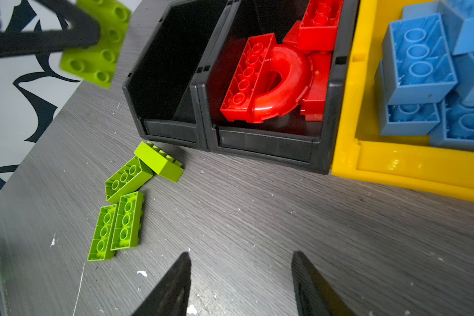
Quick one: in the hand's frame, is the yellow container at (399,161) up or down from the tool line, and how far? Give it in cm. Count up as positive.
3.4
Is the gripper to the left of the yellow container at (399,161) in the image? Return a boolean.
True
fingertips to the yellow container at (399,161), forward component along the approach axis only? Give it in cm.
4.1
